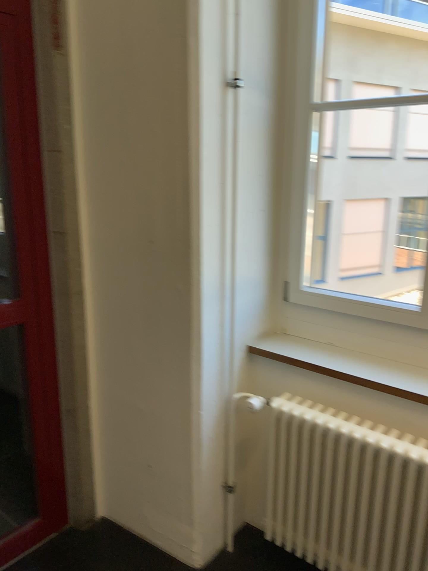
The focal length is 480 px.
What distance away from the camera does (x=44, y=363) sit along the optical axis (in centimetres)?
197

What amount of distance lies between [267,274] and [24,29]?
132cm

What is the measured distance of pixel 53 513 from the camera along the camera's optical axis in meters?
2.11

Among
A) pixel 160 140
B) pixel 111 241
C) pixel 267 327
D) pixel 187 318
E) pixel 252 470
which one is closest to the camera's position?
pixel 160 140

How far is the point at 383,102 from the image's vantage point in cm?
166

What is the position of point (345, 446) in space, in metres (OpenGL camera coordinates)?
(0.45, -0.57, -1.62)

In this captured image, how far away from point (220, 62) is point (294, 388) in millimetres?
1237

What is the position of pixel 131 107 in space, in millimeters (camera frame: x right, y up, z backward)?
(-284, 600, -1656)

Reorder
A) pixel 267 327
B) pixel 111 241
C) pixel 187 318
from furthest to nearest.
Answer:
1. pixel 267 327
2. pixel 111 241
3. pixel 187 318

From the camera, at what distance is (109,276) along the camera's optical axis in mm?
1883

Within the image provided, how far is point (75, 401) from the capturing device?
6.74 feet

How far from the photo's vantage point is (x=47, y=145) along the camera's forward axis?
5.91ft

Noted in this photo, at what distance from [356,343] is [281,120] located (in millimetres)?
950

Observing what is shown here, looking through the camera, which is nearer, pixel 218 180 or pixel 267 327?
pixel 218 180

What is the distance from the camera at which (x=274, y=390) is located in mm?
1937

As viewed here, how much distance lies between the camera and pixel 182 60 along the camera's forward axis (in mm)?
1497

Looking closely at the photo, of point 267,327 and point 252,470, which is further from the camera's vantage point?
point 267,327

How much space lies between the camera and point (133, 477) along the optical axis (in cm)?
204

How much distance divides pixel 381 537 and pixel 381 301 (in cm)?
81

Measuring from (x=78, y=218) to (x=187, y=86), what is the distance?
27.7 inches

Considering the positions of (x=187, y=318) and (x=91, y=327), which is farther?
(x=91, y=327)

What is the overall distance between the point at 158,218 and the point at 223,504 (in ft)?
4.32

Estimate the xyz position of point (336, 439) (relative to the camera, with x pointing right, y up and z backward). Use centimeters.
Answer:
(43, -55, -164)
